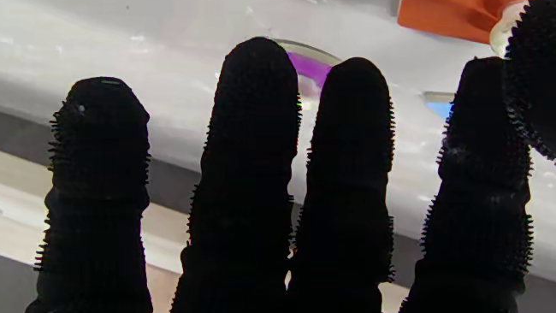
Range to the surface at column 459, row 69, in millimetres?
approximately 137 millimetres
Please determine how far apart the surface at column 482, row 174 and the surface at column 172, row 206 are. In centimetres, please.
approximately 46.5 centimetres
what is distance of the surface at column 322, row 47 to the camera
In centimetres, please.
approximately 14.9 centimetres
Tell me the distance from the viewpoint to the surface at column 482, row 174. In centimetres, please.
approximately 10.8 centimetres
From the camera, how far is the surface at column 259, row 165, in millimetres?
approximately 94 millimetres
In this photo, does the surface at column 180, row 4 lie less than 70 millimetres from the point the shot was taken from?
no
